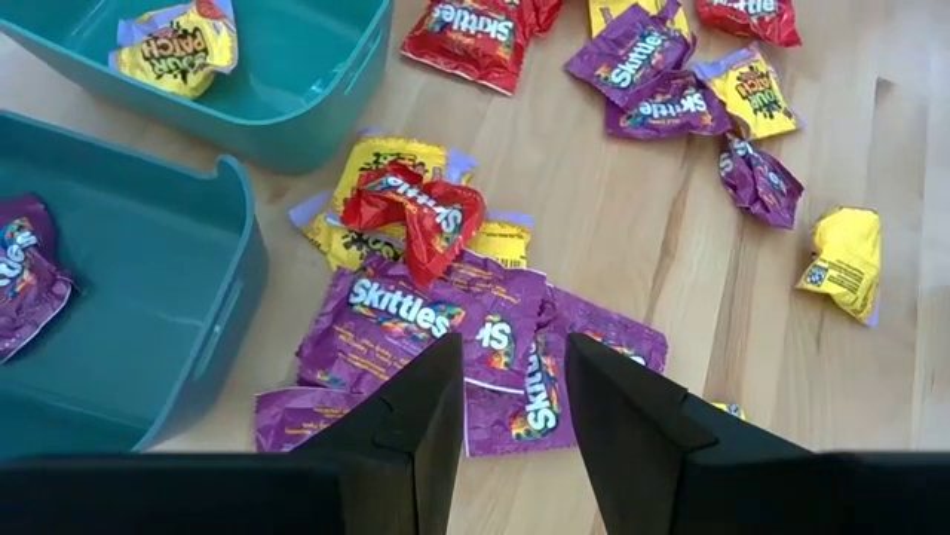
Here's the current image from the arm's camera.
Of the two upright gridlines in a rule-of-thirds overlay, which one, left or right, is more distant from the dark teal bin seen at <315, 45>? -> Right.
To centre the candy seen at <842, 274> in view, should the wrist camera pan right or left? -> Right.
If the photo is cropped starting at the lower edge, would the purple packet seen at <763, 187> be removed before the candy seen at <842, 274>? -> No.
